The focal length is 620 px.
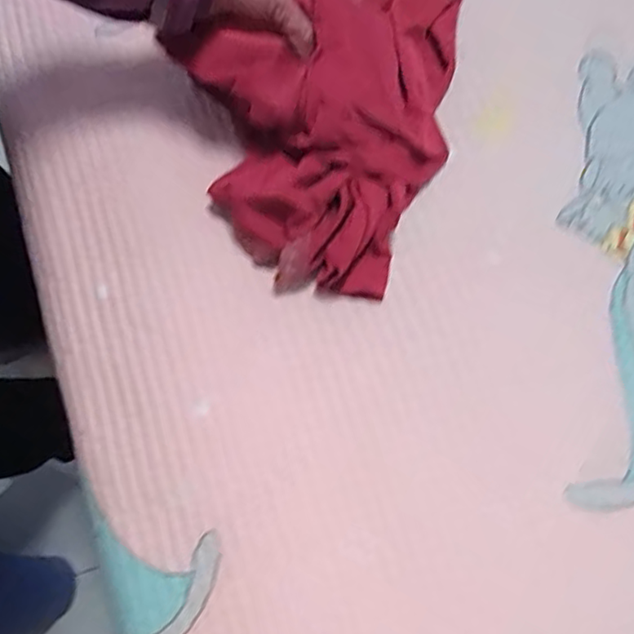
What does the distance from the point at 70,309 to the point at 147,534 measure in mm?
182

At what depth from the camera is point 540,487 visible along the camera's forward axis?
0.432 meters

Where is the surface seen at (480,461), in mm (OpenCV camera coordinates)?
(117, 104, 442)

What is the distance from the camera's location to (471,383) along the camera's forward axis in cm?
46.1

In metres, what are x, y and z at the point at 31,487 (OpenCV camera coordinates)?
(-0.579, 0.346, 1.236)

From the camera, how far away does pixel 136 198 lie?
1.623 feet

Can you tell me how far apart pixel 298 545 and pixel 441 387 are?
0.154 metres

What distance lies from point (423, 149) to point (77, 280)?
0.287 meters

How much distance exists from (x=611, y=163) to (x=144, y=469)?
432mm

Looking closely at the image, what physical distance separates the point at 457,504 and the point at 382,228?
0.209 metres

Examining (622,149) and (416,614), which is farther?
(622,149)

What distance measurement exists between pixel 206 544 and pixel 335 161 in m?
0.288

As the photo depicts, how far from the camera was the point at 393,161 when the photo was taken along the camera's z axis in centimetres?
47.1

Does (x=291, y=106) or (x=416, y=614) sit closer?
(x=416, y=614)

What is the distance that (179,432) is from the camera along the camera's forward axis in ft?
1.442

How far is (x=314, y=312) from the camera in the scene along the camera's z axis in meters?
0.478

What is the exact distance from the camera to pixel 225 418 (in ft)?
1.468

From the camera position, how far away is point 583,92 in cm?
52.4

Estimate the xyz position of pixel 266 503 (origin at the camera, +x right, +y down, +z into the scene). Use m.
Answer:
(-0.036, 0.132, 0.434)

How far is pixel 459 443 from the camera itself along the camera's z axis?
1.467ft
